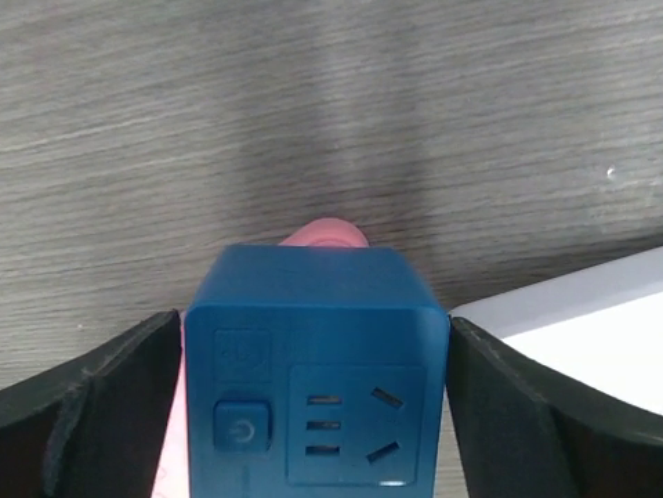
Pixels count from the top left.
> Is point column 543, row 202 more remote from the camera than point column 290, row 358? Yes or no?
Yes.
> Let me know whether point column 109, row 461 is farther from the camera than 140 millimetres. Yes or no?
No.
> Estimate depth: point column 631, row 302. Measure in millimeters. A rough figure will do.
150
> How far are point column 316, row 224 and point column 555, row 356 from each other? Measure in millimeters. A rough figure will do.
92
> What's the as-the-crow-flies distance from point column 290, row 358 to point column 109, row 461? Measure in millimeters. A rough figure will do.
41
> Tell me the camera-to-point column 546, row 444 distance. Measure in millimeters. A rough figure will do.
81
